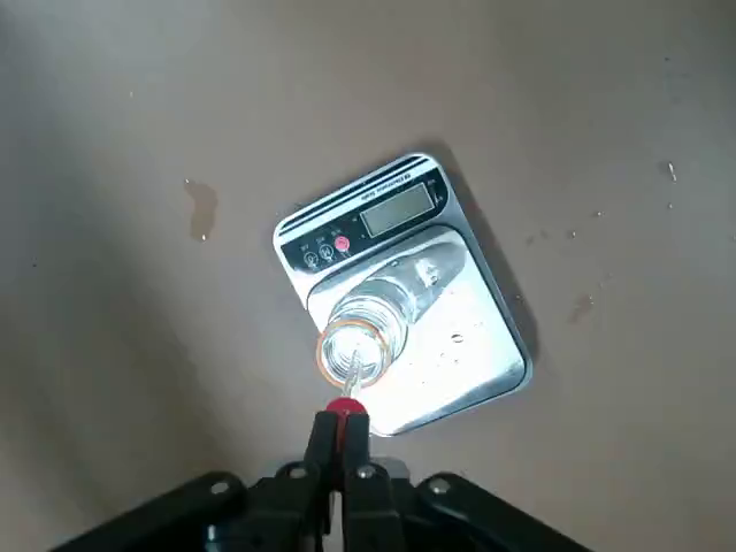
- In this image, which is closer: the point at (652, 359) or the point at (67, 267)?
- Should be the point at (652, 359).
- Compute the depth of the red-bulbed dropper at (344, 407) in camera coordinates. Give it in cm.
- Around 15.3 cm.
- How far is the electronic balance at (370, 220) from me, looking through this camera? Give it in cm.
- Close to 34.6 cm.
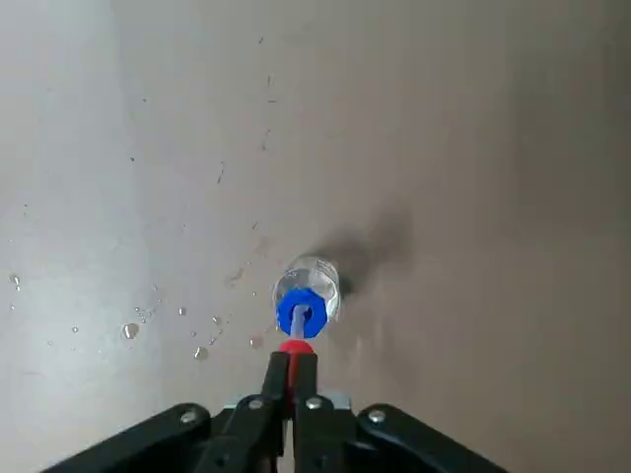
- In this image, which is closer: the point at (335, 54) or the blue-collared dropper bottle at (305, 295)?
- Should be the blue-collared dropper bottle at (305, 295).
- Compute the depth of the point at (121, 261) in camera coordinates. Give it in cm.
- Around 37.1 cm.
- How far is the point at (361, 168) from me, looking through this camera? Give it in cm.
- Close to 35.8 cm.
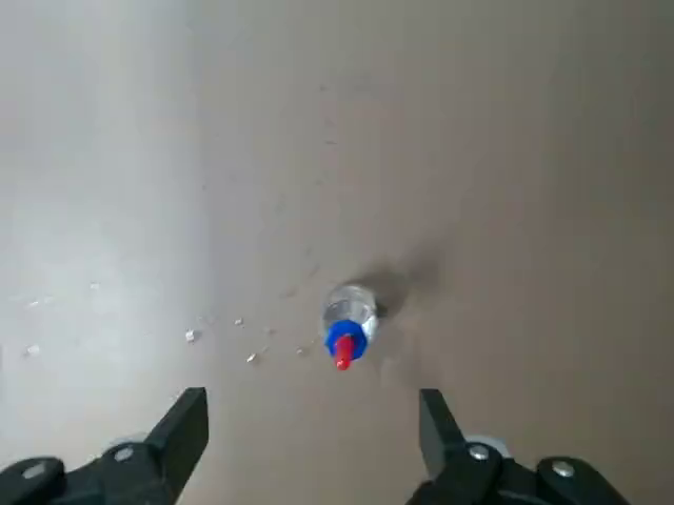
- In this image, which is closer: the dropper bottle at (350, 315) or the point at (454, 190)?
- Should be the dropper bottle at (350, 315).
- Compute the depth of the point at (352, 388) in camera coordinates. Give it in cm.
- Around 47.0 cm.
- How far is the point at (201, 160) from me, looking through this camera? Give it in cm.
- Close to 43.0 cm.
